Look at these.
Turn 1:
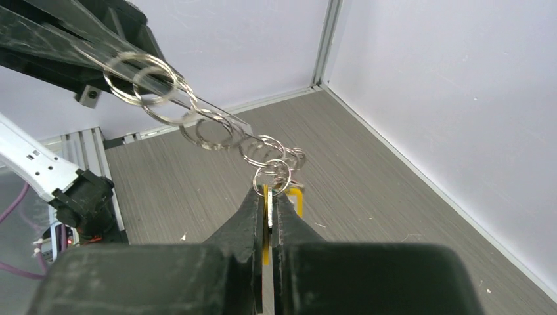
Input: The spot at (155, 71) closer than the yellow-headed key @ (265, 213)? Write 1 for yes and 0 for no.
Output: 0
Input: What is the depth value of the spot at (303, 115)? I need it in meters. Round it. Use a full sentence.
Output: The distance from the camera to the spot at (303, 115) is 0.89 metres.
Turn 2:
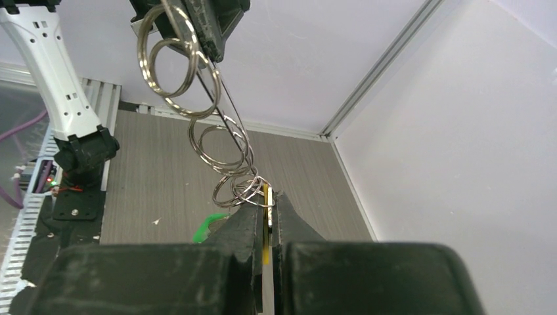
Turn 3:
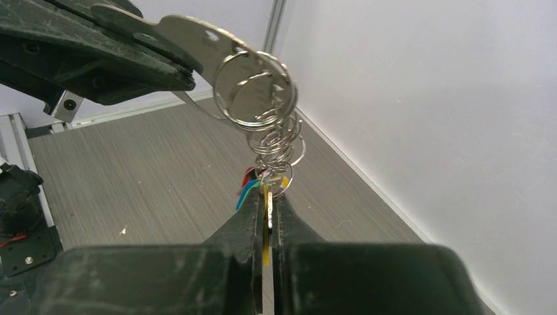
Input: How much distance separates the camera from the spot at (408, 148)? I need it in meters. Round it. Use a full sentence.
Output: The distance from the camera to the spot at (408, 148) is 0.72 metres.
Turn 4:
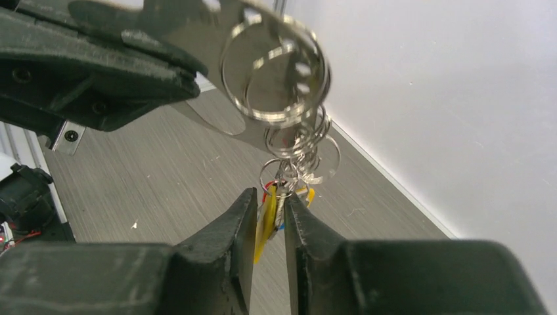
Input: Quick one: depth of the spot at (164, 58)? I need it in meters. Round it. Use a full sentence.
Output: The camera is separated from the spot at (164, 58) by 0.09 metres.
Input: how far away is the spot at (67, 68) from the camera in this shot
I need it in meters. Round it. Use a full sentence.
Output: The spot at (67, 68) is at a depth of 0.10 metres.
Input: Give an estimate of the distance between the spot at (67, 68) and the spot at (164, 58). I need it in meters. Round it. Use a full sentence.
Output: The spot at (67, 68) and the spot at (164, 58) sit about 0.04 metres from each other.
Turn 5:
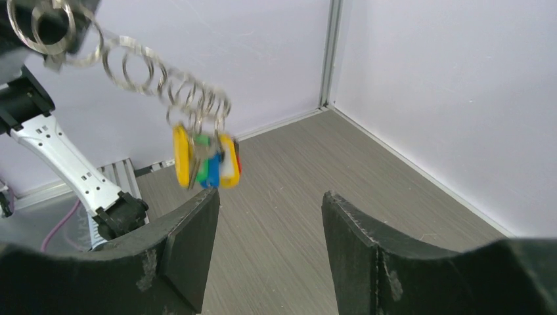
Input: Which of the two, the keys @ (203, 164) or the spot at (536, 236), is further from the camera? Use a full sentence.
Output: Seen from the camera, of the keys @ (203, 164) and the spot at (536, 236) the further one is the spot at (536, 236).
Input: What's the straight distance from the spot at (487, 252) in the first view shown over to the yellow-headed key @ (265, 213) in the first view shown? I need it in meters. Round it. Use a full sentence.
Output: The direct distance between the spot at (487, 252) in the first view shown and the yellow-headed key @ (265, 213) in the first view shown works out to 0.73 metres.
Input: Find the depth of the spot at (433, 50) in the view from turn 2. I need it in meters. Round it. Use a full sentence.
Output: The depth of the spot at (433, 50) in the view from turn 2 is 0.77 metres.
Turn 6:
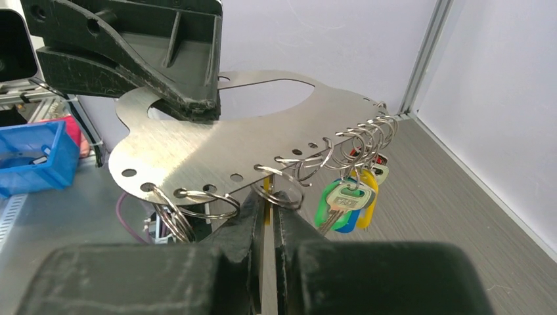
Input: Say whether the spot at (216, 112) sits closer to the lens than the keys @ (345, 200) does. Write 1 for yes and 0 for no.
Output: 1
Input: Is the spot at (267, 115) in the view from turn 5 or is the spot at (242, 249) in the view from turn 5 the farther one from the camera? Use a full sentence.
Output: In terms of distance to the camera, between the spot at (267, 115) in the view from turn 5 and the spot at (242, 249) in the view from turn 5 the larger belongs to the spot at (267, 115) in the view from turn 5.
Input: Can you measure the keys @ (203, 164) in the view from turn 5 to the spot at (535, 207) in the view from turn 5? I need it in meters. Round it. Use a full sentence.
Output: A string stretched from the keys @ (203, 164) in the view from turn 5 to the spot at (535, 207) in the view from turn 5 would measure 0.75 metres.
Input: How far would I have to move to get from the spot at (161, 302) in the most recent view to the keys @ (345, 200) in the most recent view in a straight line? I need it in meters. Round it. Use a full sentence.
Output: distance from the spot at (161, 302) in the most recent view to the keys @ (345, 200) in the most recent view is roughly 0.14 metres
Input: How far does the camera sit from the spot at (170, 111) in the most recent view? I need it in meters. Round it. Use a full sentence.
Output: By my estimate, the spot at (170, 111) in the most recent view is 0.12 metres from the camera.
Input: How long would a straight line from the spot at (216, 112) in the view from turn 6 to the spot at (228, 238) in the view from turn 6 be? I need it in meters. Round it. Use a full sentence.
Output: The distance of the spot at (216, 112) in the view from turn 6 from the spot at (228, 238) in the view from turn 6 is about 0.06 metres.
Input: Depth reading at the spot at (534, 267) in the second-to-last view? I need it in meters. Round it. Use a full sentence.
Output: Relative to the camera, the spot at (534, 267) in the second-to-last view sits at a depth of 0.03 metres.
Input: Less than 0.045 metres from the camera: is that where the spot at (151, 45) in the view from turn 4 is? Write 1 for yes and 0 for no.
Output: 0
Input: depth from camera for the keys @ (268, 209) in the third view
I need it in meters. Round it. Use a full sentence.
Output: The depth of the keys @ (268, 209) in the third view is 0.11 metres.
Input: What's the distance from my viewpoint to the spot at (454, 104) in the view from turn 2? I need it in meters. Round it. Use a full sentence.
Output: Measured from the camera, the spot at (454, 104) in the view from turn 2 is 0.71 metres away.
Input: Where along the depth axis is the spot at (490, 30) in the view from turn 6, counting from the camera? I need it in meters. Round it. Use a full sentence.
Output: The spot at (490, 30) in the view from turn 6 sits 0.68 metres from the camera.
